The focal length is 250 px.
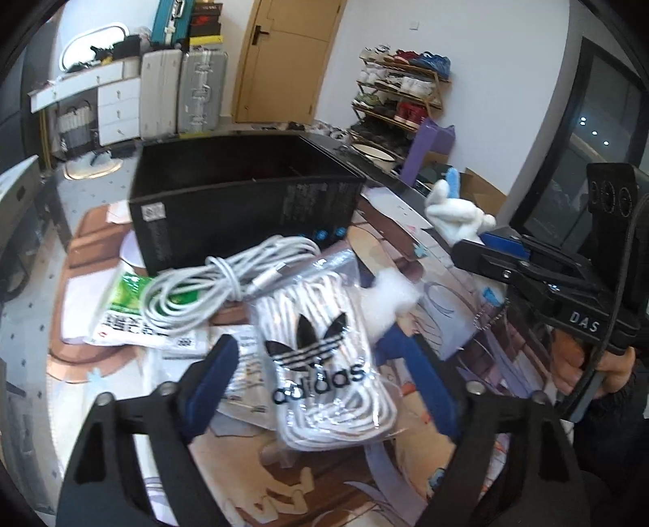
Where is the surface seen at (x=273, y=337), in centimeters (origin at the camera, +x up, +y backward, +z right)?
(-3.7, -12.9, -2.7)

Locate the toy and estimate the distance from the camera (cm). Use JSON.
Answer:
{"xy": [454, 211], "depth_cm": 14.1}

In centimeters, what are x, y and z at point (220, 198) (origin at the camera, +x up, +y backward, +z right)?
(4.4, -13.9, -6.3)

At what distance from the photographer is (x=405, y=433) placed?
12.3 centimetres

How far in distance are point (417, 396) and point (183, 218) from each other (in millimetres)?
191

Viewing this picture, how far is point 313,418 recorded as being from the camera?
0.316ft

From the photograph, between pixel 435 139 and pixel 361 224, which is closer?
pixel 361 224

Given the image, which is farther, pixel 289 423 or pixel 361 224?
pixel 361 224

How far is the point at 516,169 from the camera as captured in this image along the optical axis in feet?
3.460

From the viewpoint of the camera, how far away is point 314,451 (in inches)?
4.29

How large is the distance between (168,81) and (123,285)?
1923mm

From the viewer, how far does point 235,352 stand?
0.328 feet

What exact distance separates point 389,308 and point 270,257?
0.088 metres

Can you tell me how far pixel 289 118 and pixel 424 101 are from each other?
1.641m

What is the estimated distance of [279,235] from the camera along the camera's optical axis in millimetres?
173

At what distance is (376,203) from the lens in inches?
13.36

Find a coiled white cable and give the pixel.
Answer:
(211, 283)

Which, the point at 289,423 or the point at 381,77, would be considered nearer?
the point at 289,423

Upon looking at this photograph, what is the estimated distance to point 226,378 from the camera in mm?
89

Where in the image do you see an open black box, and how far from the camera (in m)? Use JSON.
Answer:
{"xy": [243, 202], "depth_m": 0.151}
